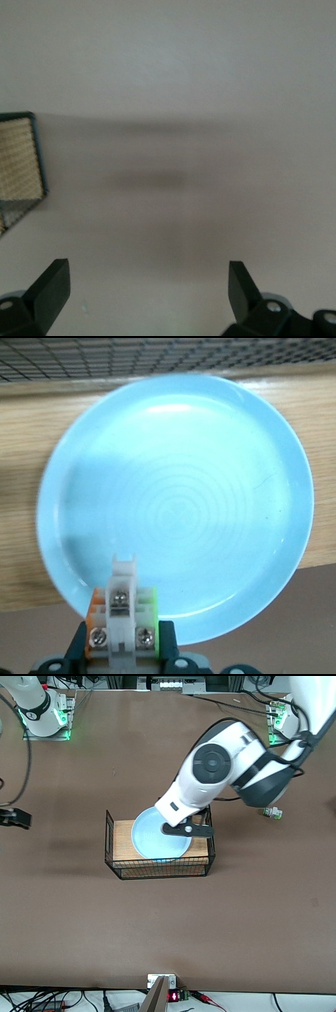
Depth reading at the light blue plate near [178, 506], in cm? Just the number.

22.9

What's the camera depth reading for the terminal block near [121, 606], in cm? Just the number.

12.1

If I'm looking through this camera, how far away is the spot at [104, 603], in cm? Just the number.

13.8

